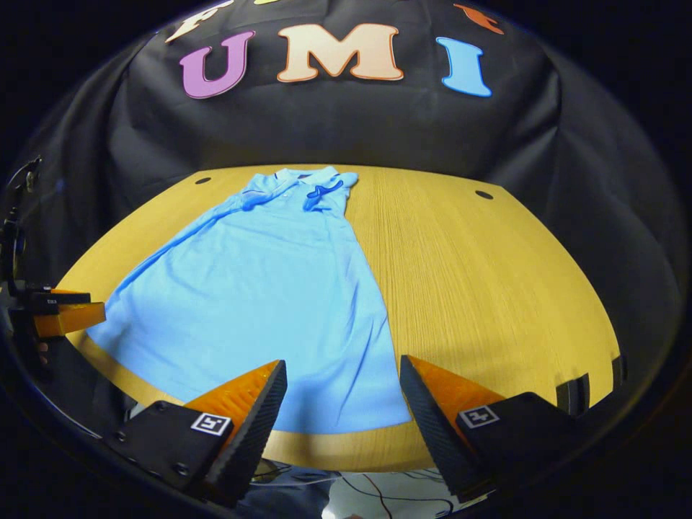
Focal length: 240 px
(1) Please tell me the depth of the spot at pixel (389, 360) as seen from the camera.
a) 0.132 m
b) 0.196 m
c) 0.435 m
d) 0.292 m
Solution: b
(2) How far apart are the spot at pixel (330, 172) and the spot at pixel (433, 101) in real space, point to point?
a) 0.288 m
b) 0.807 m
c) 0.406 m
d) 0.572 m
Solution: c
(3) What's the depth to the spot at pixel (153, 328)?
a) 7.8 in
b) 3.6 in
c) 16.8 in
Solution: a
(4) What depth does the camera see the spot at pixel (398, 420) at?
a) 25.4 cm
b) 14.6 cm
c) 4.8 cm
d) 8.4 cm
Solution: b
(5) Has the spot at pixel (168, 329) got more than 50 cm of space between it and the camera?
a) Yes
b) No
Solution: b
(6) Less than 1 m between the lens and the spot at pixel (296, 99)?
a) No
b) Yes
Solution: b
